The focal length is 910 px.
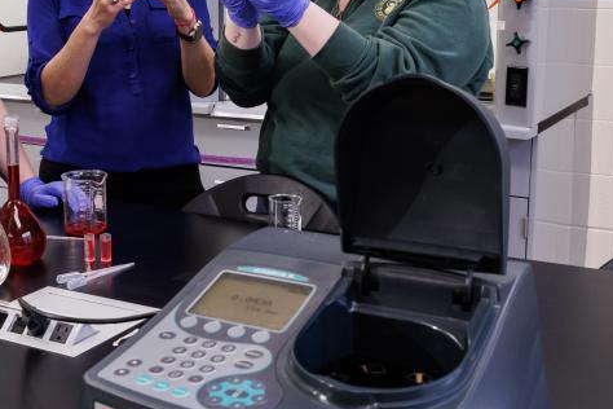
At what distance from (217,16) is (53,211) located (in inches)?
65.4

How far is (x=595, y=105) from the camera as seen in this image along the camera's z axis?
321cm

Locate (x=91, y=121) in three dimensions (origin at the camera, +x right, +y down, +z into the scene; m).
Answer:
(-0.48, -0.19, 2.00)

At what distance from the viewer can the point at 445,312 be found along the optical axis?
0.79 m

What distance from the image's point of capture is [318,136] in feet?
5.88

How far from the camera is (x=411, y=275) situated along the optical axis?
2.67ft

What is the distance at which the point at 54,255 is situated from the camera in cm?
141

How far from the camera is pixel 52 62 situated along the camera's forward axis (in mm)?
1906

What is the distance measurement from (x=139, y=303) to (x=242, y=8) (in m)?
0.73

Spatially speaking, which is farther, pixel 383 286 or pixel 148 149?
pixel 148 149

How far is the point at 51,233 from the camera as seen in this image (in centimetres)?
153

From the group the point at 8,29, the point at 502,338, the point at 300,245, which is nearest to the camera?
the point at 502,338

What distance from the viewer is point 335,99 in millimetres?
1794

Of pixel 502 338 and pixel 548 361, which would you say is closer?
pixel 502 338

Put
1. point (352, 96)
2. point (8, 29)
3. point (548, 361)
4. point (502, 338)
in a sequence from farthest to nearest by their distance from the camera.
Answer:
point (8, 29) > point (352, 96) > point (548, 361) > point (502, 338)

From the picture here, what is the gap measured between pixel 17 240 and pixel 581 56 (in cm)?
227

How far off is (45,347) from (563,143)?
7.55 feet

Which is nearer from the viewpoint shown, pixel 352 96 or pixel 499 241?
pixel 499 241

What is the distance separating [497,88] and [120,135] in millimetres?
1277

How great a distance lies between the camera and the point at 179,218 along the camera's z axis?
1.66 meters

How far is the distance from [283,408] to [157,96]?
1459 mm

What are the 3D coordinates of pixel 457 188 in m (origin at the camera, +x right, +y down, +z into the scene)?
(0.13, -0.01, 0.80)

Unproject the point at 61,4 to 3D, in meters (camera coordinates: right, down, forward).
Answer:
(-0.55, -0.45, 2.00)
